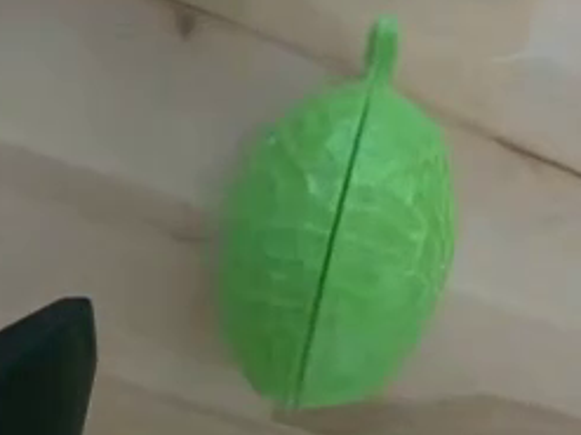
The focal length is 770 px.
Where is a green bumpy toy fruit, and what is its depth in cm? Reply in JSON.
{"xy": [337, 250], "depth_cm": 14.3}
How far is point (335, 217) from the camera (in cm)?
14.4
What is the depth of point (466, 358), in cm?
18.8
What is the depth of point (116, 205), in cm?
17.7
